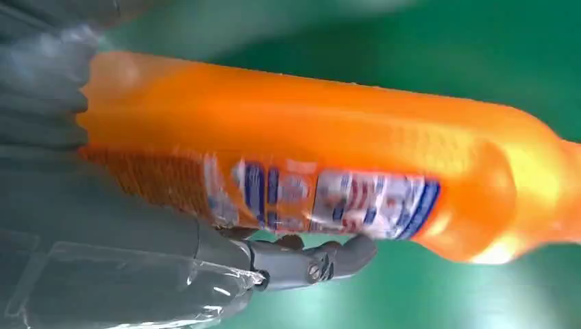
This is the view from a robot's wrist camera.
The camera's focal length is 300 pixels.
How far into the scene is the spot at [299, 127], counting from the camera? Answer: Depth: 128 millimetres.
What depth does the camera see the spot at [558, 117] at? Answer: Looks like 170 millimetres.
If I'm looking through this camera, how far away is the spot at [265, 51]? Answer: 178 millimetres or so.
In this image, is the spot at [536, 19] over 300 millimetres away from the camera? Return a boolean. Answer: False
